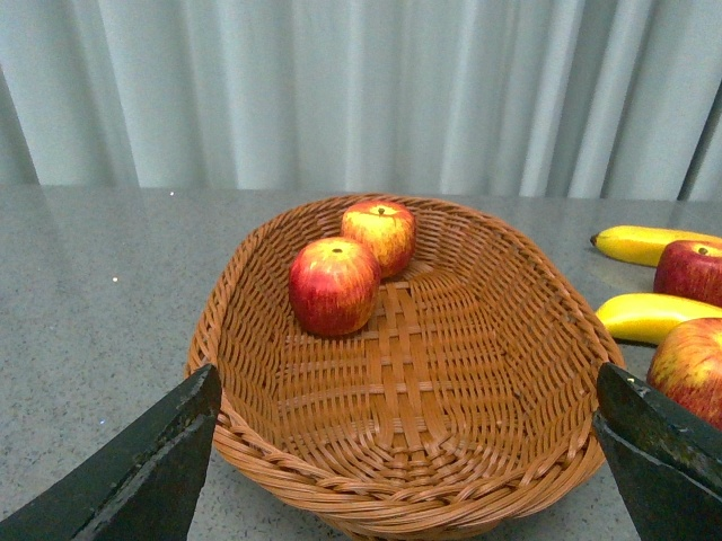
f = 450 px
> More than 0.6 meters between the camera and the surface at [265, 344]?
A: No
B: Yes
A
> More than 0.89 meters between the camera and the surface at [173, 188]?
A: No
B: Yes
A
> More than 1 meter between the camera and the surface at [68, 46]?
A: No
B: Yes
A
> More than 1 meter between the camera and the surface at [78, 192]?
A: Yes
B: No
B
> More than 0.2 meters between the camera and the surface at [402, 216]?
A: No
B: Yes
B
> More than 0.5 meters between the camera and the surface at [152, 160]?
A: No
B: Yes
B
